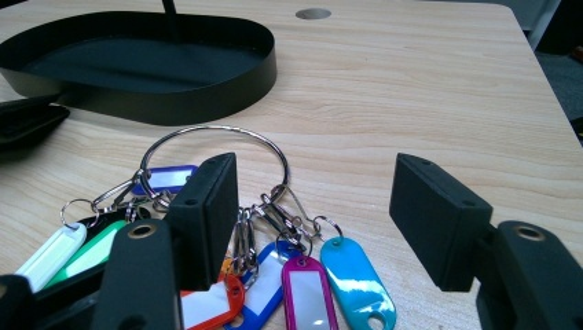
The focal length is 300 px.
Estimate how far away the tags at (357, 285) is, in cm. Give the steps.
Physical size ≈ 2.1 cm
Edges: (336, 297), (377, 275)
Apparent size = √((377 − 336)² + (297 − 275)²) = 47 px
Depth = focal length × physical size ÷ apparent size = 300 × 2.1 ÷ 47 = 13.4 cm
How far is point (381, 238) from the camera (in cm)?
15.5
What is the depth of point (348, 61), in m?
0.30
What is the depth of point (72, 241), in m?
0.15
